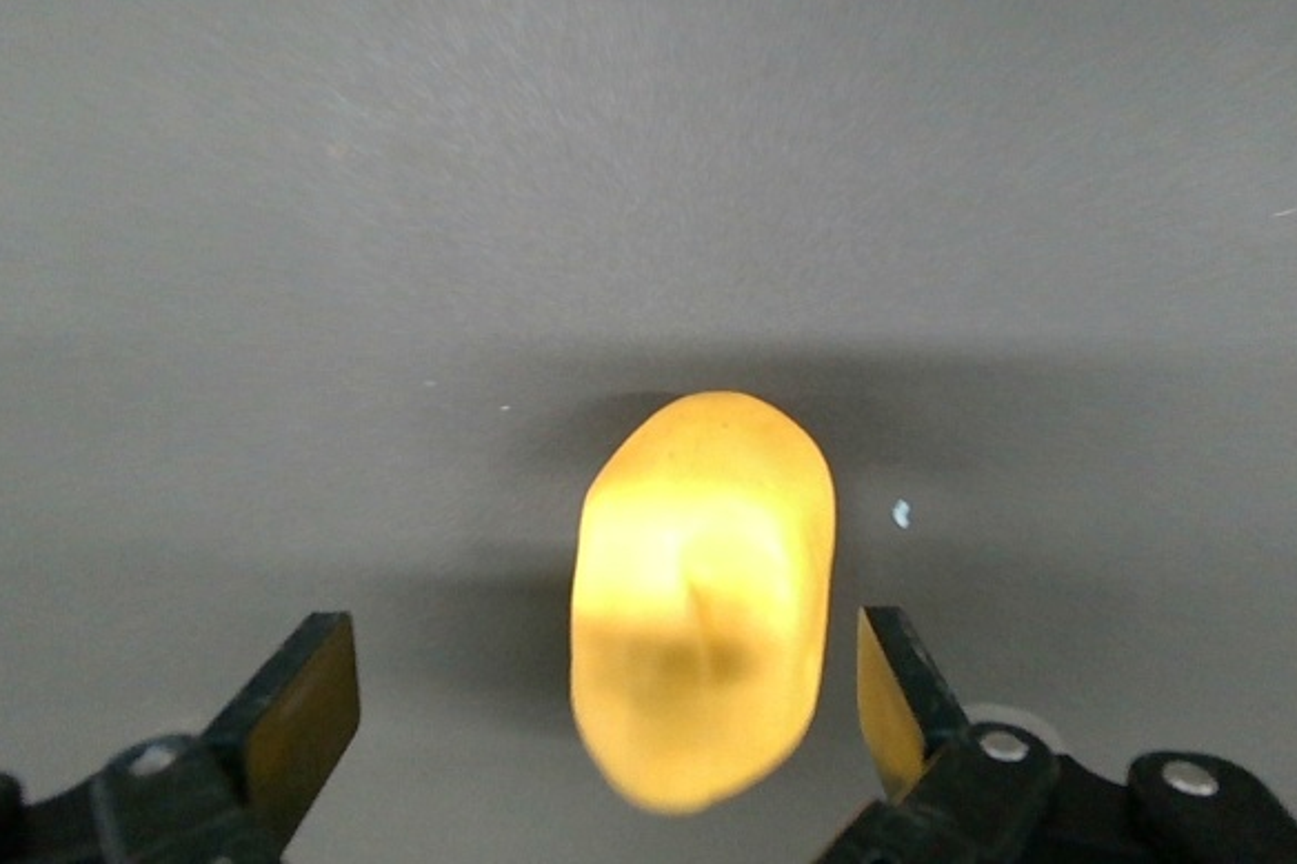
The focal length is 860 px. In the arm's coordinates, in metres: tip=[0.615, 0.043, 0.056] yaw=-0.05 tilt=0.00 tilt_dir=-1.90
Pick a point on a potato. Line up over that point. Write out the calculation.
Potato: at (705, 598)
Where the gripper would land: (611, 654)
Offset right in the image ≈ 0.018 m
Offset up in the image ≈ 0.012 m
Image right, in the arm's axes = (cos(yaw), sin(yaw)) = (cos(-0.05), sin(-0.05)) = (0.999, -0.050)
Image up, in the arm's axes = (-sin(yaw), cos(yaw)) = (0.050, 0.999)
Move = offset right × image right + offset up × image up = 0.018 × (0.999, -0.050) + 0.012 × (0.050, 0.999) = (0.019, 0.011) m
Target = tip + move = (0.615, 0.043) + (0.019, 0.011) = (0.634, 0.054) m
Length of the move = √(0.019² + 0.011²) = 0.022 m
Lined up before moving (within 0.02 m)? 0.022 ≥ 0.02, so no
